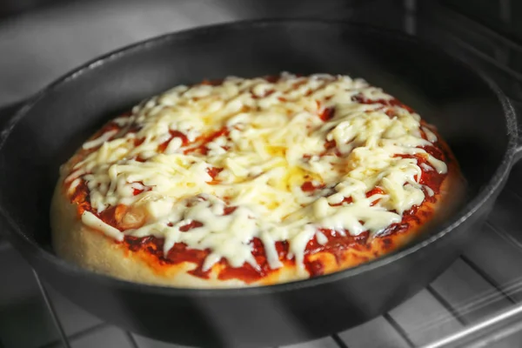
### Could you tell me how long the pizza at [252, 184] is in the real world?
21.7 cm

### Please tell me how long the pizza crust is.
20.3 cm

### What depth does the camera see the pizza crust at?
52.9 cm

